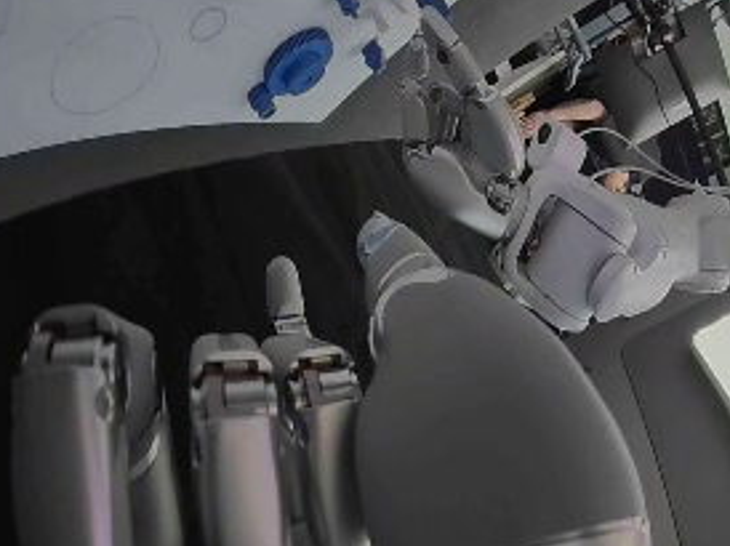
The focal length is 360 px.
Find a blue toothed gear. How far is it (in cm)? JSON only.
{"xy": [297, 67], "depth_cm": 25.4}
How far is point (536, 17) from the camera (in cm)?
52.0
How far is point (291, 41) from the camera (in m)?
0.237
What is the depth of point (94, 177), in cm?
21.5
